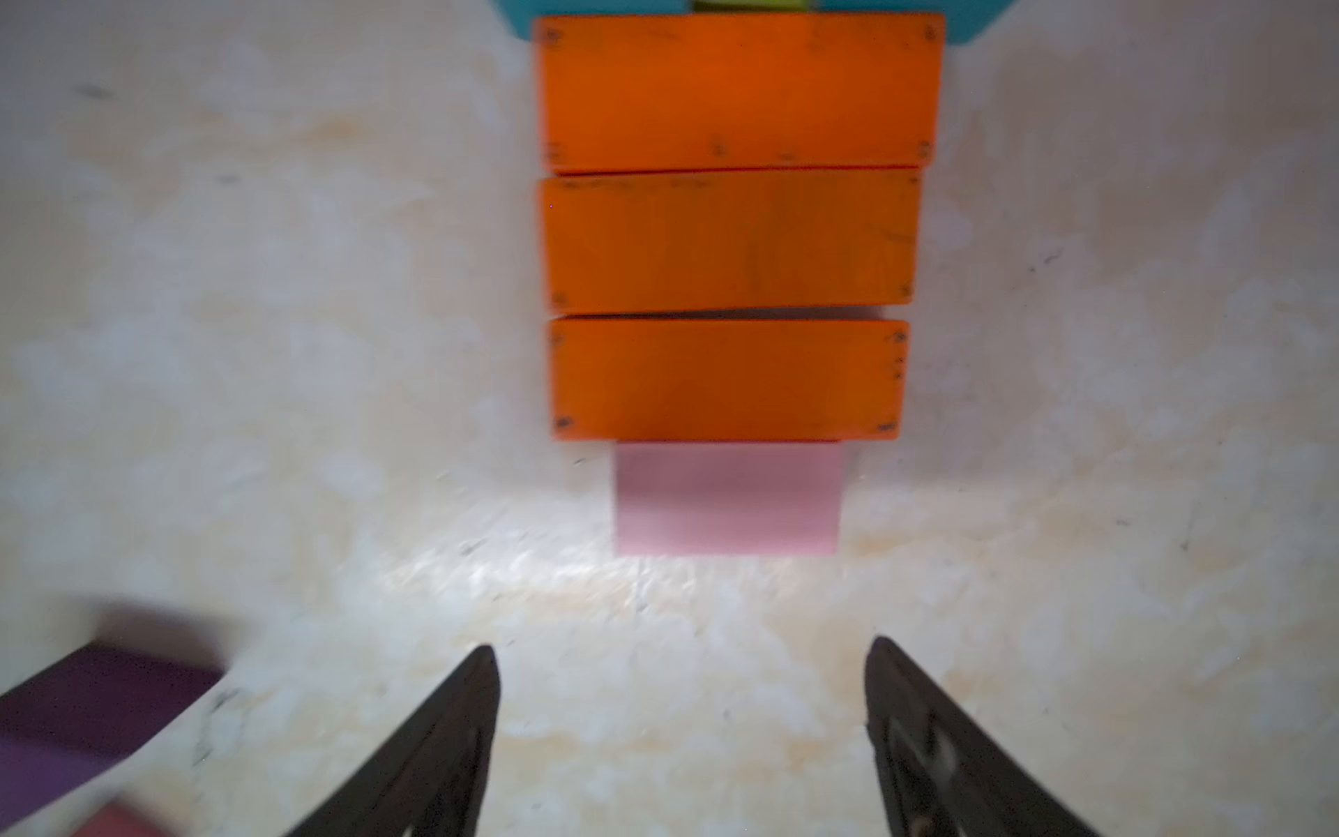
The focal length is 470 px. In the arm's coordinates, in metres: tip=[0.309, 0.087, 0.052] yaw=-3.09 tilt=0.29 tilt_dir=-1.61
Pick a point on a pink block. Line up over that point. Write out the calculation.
Pink block: pixel (729, 499)
Going straight down, the gripper lands at: (667, 565)
Error right in the image ≈ 0.017 m
Error up in the image ≈ 0.023 m
Image right, in the arm's axes = (cos(yaw), sin(yaw)) = (cos(-3.09), sin(-3.09)) = (-0.999, -0.052)
Image up, in the arm's axes = (-sin(yaw), cos(yaw)) = (0.052, -0.999)
Move = error right * image right + error up * image up = 0.017 * (-0.999, -0.052) + 0.023 * (0.052, -0.999) = (-0.016, -0.024) m
New position = tip + move = (0.309, 0.087) + (-0.016, -0.024) = (0.293, 0.063) m
Length of the move = sqrt((-0.016)^2 + (-0.024)^2) = 0.029 m
Lined up before the move (within 0.02 m)? 0.029 >= 0.02, so no
